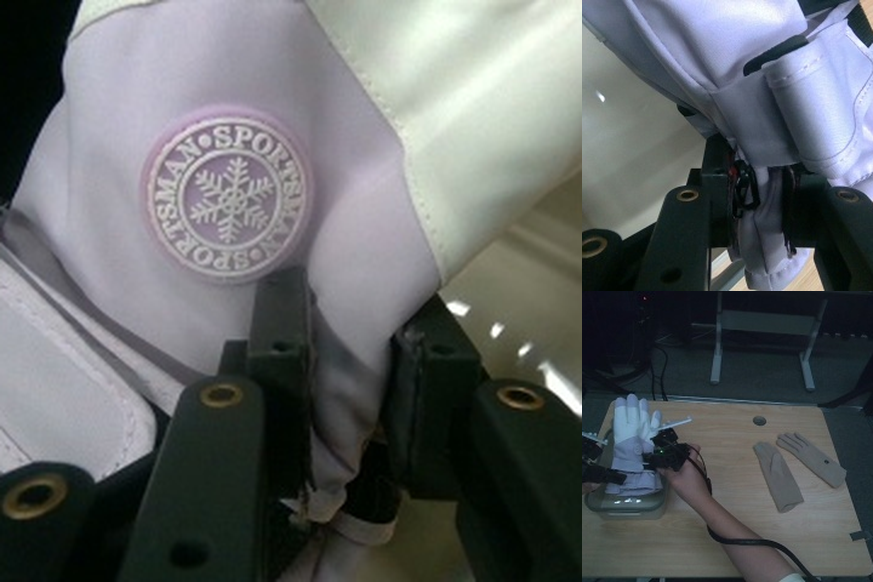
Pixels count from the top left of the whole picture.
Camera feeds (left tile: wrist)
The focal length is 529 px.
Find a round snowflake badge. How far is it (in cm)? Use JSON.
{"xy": [227, 197], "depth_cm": 8.9}
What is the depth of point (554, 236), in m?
0.27
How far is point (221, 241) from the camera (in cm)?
9.1
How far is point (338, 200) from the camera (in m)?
0.09
